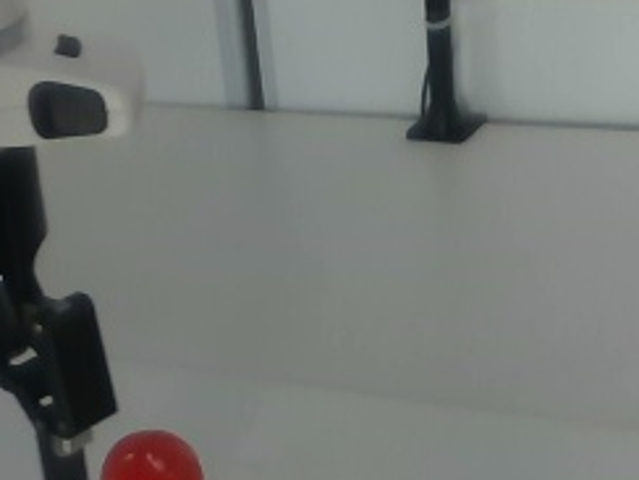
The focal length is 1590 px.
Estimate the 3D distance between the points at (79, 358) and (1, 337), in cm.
4.2
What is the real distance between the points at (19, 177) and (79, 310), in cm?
6.2
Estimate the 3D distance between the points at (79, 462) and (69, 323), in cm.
7.8
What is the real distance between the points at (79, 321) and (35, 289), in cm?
3.0
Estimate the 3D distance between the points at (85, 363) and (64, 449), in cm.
4.9
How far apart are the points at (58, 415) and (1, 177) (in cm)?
10.6
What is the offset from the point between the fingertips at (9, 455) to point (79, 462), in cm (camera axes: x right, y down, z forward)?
3.8, 0.4, -4.4
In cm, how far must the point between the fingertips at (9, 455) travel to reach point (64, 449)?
6.3
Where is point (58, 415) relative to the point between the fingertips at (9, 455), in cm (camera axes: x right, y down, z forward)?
3.2, -1.7, -7.8
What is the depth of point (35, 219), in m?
0.693
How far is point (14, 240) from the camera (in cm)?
68.3
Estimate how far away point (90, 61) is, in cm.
64.7
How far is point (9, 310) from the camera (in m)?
0.693
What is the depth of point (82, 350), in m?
0.690
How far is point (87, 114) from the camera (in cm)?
64.5
